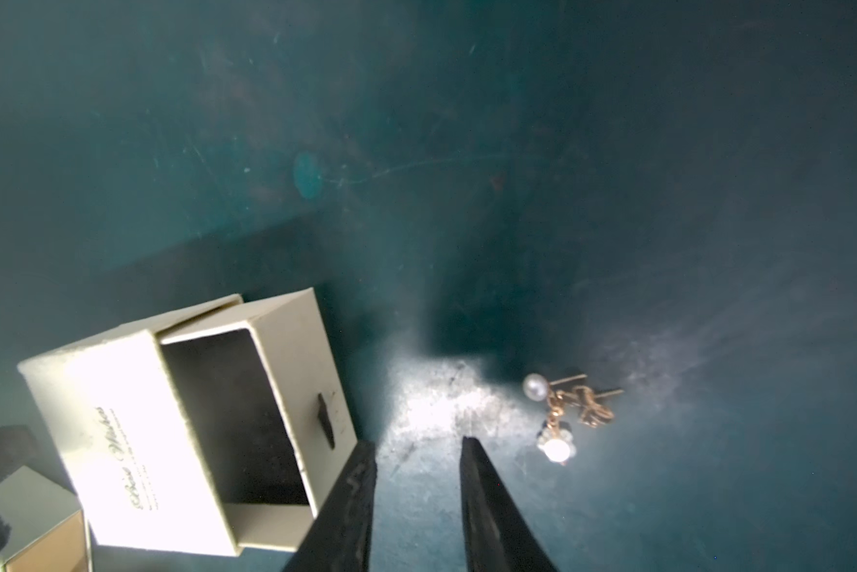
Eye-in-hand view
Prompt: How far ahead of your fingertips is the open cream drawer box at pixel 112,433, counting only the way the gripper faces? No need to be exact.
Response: 2 cm

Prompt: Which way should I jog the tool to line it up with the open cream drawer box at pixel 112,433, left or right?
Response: Left

